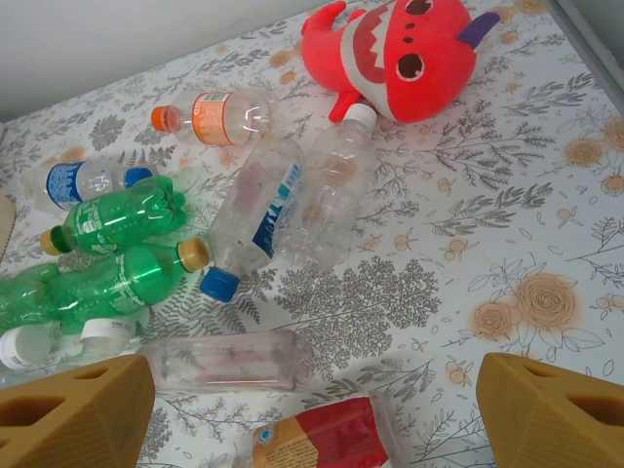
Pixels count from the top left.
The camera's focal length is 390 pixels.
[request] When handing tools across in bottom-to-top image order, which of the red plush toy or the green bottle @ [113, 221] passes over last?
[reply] the red plush toy
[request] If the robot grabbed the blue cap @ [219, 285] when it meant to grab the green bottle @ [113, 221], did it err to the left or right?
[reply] right
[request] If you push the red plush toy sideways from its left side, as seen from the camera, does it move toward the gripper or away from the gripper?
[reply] away from the gripper
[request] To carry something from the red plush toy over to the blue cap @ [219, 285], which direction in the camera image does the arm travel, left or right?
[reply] left
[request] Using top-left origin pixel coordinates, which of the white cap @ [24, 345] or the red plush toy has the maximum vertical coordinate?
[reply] the white cap
